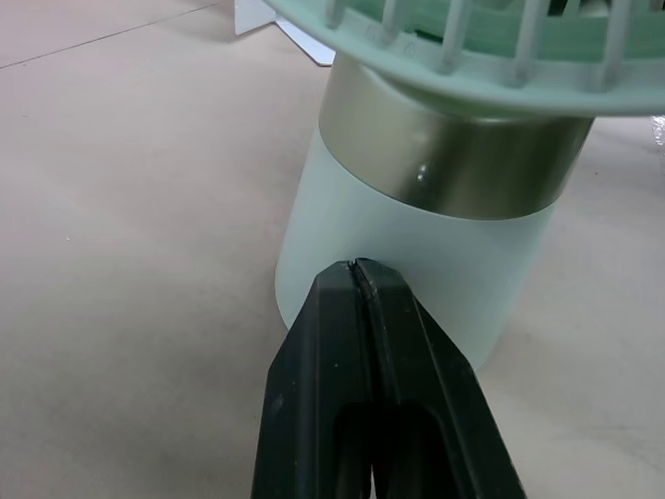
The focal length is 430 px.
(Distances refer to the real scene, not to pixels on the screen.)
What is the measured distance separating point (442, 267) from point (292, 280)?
45mm

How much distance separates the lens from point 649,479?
0.113 m

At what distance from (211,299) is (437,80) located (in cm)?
9.8

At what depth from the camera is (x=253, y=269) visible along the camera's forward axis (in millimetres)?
145

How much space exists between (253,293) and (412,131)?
7.9 centimetres

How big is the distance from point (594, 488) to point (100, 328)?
14.1 centimetres

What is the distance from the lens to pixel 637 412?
12.8cm

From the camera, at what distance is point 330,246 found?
0.341 feet

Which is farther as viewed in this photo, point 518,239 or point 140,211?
point 140,211

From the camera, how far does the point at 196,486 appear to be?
9.5cm

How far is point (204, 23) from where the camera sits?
1.038ft

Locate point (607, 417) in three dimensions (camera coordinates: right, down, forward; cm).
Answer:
(8.2, 5.0, 12.4)

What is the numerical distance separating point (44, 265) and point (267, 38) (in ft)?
0.812

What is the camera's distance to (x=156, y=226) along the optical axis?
154 millimetres

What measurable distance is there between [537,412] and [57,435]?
0.127 meters

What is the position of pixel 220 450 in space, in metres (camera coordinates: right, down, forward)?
(-0.027, 0.049, 0.101)

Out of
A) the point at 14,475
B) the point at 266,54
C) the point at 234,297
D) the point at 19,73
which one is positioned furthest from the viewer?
the point at 266,54

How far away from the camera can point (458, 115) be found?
76 mm

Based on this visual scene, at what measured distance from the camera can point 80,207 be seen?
156 millimetres

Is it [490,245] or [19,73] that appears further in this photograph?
[19,73]

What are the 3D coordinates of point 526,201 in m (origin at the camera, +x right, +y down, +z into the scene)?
(0.042, -0.010, 0.090)

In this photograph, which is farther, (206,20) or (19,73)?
(206,20)

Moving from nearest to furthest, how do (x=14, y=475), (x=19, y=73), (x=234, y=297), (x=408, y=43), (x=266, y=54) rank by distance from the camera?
1. (x=408, y=43)
2. (x=14, y=475)
3. (x=234, y=297)
4. (x=19, y=73)
5. (x=266, y=54)
